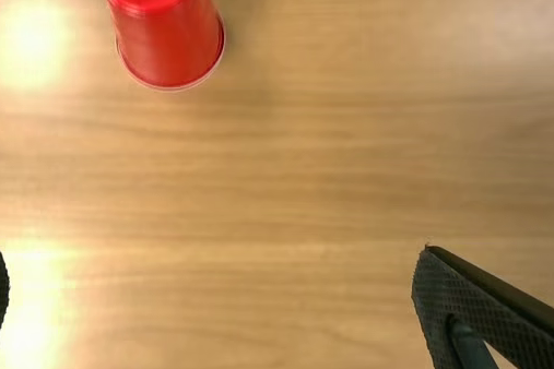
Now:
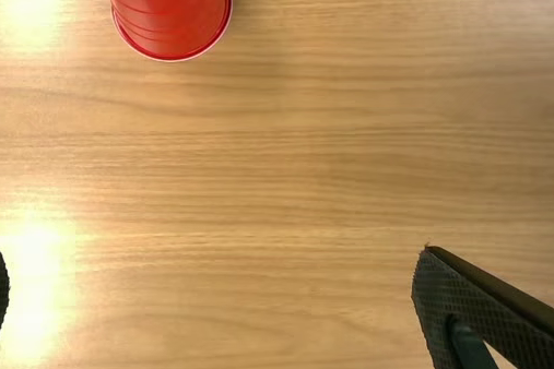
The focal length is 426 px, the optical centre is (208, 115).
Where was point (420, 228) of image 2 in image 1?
[401, 243]
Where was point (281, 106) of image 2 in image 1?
[270, 130]
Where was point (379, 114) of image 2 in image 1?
[361, 136]
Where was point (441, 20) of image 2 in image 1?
[415, 52]
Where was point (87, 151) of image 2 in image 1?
[91, 172]
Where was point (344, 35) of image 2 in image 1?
[327, 66]
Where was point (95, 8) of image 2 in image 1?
[101, 41]
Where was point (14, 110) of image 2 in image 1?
[24, 134]
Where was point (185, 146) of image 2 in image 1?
[182, 167]
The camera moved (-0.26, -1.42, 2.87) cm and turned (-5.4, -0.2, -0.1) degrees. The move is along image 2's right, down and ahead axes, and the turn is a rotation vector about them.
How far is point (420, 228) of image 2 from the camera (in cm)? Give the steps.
In image 1: (401, 243)
Lens distortion: small
Corrected for the turn = (401, 243) rotated by (5.4, 0.2, 0.1) degrees = (398, 201)
Disparity in y = 201 − 228 = -27 px
Pixels from centre = 201 − 115 = 86 px
Depth = (focal length × move down − pixels from centre × move ahead) / disparity = (426 × (-1.42) − 86 × 2.87) / (-27) = (-604.92 − 246.82) / (-27) = -851.74 / (-27) = 31.5 cm
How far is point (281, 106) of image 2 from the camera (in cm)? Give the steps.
In image 1: (270, 130)
Lens distortion: small
Corrected for the turn = (270, 130) rotated by (5.4, 0.2, 0.1) degrees = (272, 90)
Disparity in y = 90 − 106 = -16 px
Pixels from centre = 90 − 115 = -25 px
Depth = (focal length × move down − pixels from centre × move ahead) / disparity = (426 × (-1.42) − (-25) × 2.87) / (-16) = (-604.92 − (-71.75)) / (-16) = -533.17 / (-16) = 33.3 cm
